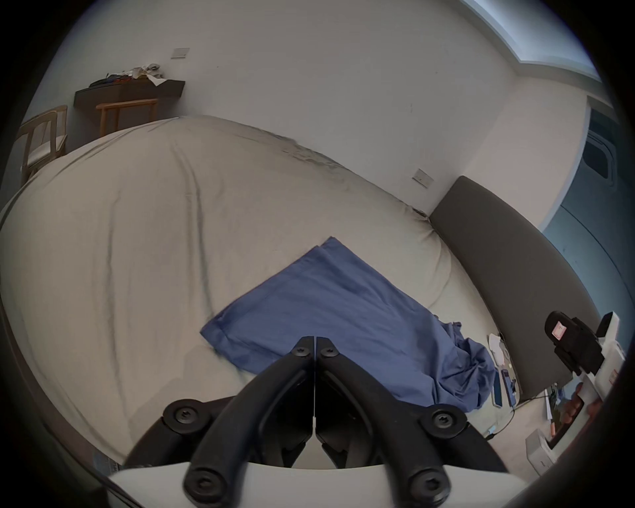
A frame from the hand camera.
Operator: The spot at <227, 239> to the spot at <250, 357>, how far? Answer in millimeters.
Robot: Around 196 millimeters.
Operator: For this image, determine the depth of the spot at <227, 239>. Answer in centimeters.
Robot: About 29.6 centimeters from the camera.
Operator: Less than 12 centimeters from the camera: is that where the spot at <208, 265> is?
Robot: no
